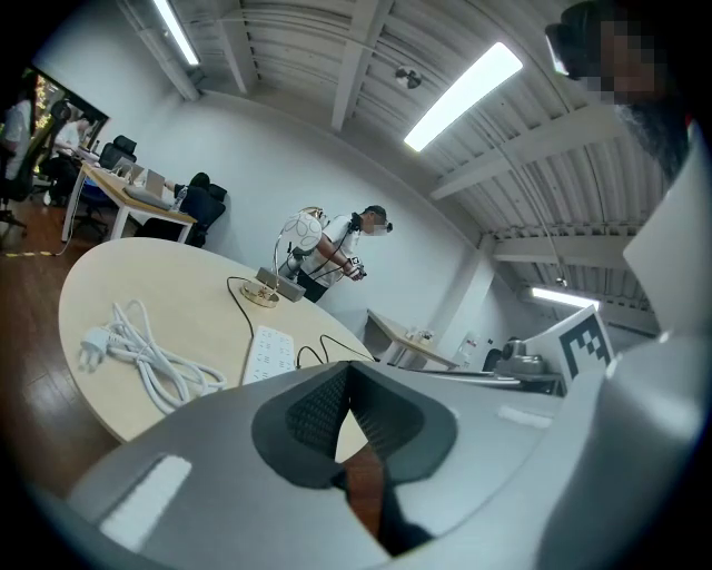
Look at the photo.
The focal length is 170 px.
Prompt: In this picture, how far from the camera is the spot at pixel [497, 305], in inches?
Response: 115.9in

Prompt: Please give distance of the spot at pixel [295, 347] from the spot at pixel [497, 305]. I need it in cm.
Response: 415.5cm

